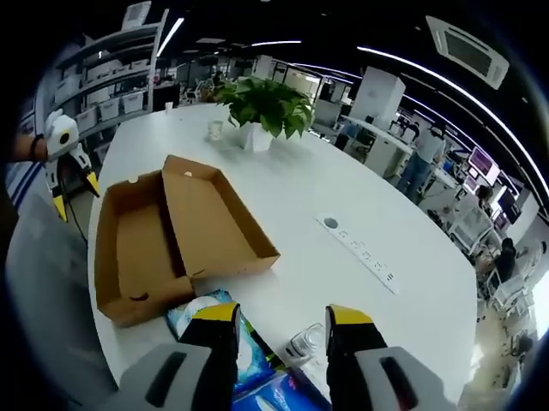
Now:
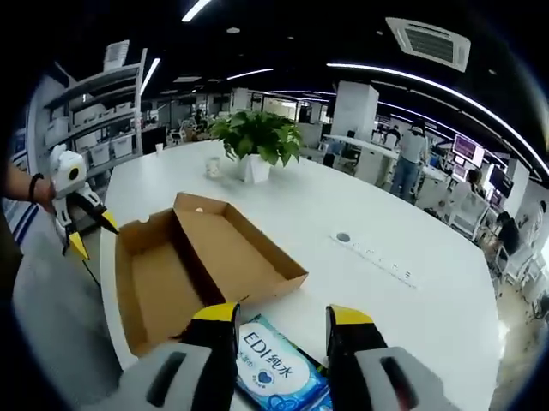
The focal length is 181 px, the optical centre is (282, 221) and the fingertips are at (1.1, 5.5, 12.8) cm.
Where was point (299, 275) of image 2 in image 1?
[272, 255]
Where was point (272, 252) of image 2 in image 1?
[249, 226]
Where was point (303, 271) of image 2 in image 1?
[276, 252]
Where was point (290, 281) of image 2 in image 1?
[261, 260]
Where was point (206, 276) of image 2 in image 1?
[175, 242]
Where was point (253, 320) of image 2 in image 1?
[211, 294]
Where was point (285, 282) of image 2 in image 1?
[256, 261]
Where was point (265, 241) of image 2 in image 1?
[245, 215]
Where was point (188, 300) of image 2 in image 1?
[161, 263]
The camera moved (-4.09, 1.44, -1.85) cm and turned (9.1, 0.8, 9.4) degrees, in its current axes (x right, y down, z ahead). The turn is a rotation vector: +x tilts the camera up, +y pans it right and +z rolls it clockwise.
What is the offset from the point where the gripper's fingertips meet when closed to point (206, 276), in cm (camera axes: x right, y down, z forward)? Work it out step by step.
In image 1: (175, 242)
Lens distortion: too large to triangulate
Depth by eye: about 25.4 cm
Right of the camera: about -11.8 cm
Down from the camera: about 8.5 cm
Offset = (right, down, depth) - fingertips = (-11.8, 8.5, 25.4) - (1.1, 5.5, 12.8) = (-12.9, 3.0, 12.6) cm
Between the fingers? no
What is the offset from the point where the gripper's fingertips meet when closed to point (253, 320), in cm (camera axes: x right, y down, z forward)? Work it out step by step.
In image 1: (211, 294)
Lens distortion: too large to triangulate
Depth by eye: about 21.9 cm
Right of the camera: about -4.0 cm
Down from the camera: about 13.7 cm
Offset = (right, down, depth) - fingertips = (-4.0, 13.7, 21.9) - (1.1, 5.5, 12.8) = (-5.1, 8.2, 9.1) cm
Between the fingers? no
